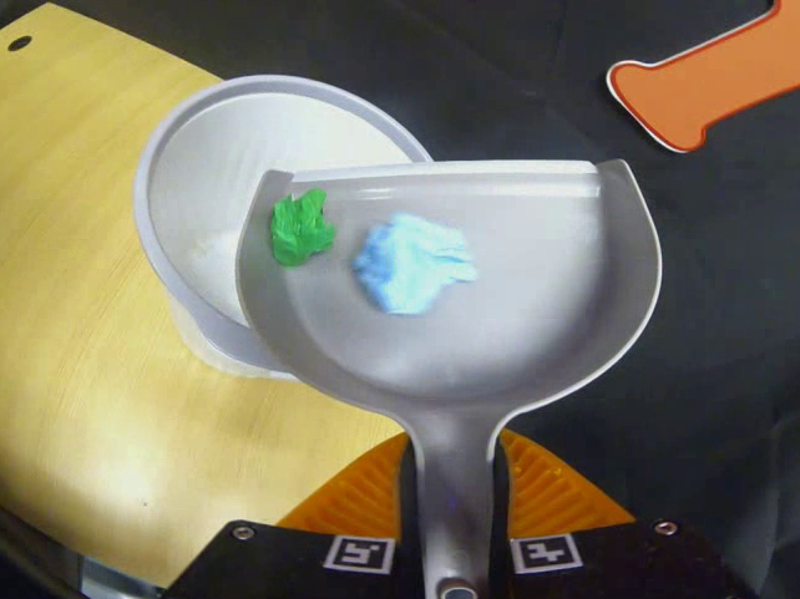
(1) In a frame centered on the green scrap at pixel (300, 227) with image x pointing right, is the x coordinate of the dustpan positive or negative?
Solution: Positive
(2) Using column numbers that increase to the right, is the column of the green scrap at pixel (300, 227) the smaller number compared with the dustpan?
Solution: Yes
